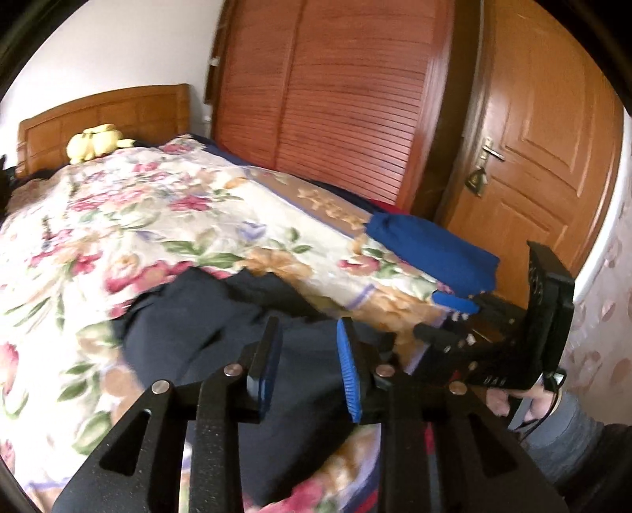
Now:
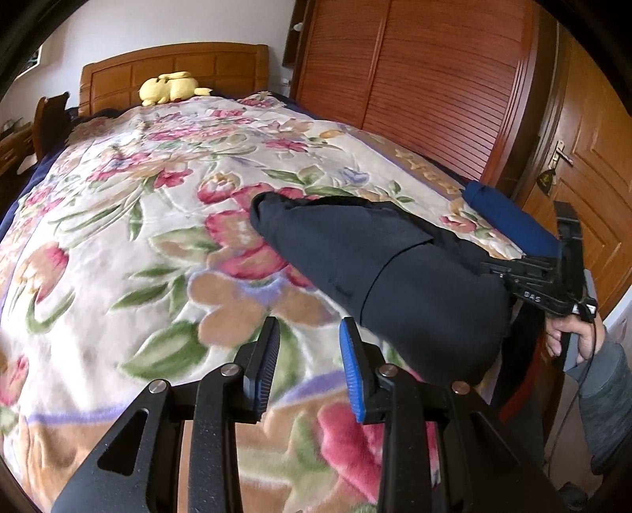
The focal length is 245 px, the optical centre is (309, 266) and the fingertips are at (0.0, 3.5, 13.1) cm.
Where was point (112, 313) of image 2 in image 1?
[57, 405]
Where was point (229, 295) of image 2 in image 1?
[129, 388]
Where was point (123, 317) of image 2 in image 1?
[64, 409]
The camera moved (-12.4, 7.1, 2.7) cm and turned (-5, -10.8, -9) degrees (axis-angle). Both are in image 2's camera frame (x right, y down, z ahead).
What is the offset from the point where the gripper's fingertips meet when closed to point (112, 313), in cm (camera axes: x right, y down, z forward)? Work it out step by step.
Same point in image 1: (57, 405)
Lens distortion: too large to triangulate
Estimated depth ≈ 19.7 cm
Right of the camera ≈ -21.3 cm
Down from the camera ≈ 5.1 cm
Offset = (right, down, depth) - fingertips = (-21.3, 5.1, 19.7) - (0.0, 3.5, 13.1) = (-21.3, 1.6, 6.6) cm
Between the fingers? no
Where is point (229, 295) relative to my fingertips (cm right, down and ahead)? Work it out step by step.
Same point in image 1: (129, 388)
Lens distortion: too large to triangulate
Estimated depth ≈ 25.5 cm
Right of the camera ≈ -8.7 cm
Down from the camera ≈ 3.2 cm
Offset = (right, down, depth) - fingertips = (-8.7, 3.2, 25.5) - (0.0, 3.5, 13.1) = (-8.7, -0.3, 12.4) cm
Between the fingers? no
